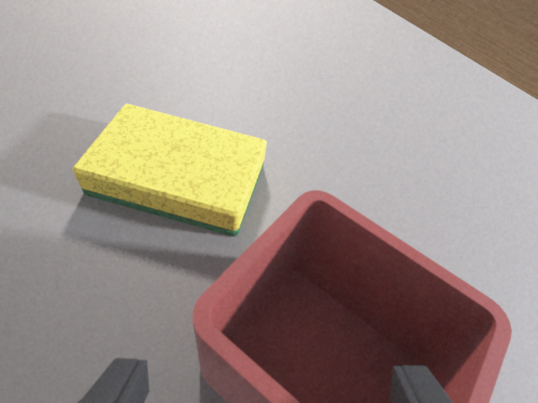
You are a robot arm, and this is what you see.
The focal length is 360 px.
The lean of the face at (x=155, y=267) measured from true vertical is 90°.
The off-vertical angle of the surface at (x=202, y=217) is 2°.
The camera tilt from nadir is 38°.
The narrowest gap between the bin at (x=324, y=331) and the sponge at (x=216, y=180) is 0.03 metres.
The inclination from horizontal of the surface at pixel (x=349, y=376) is 0°.
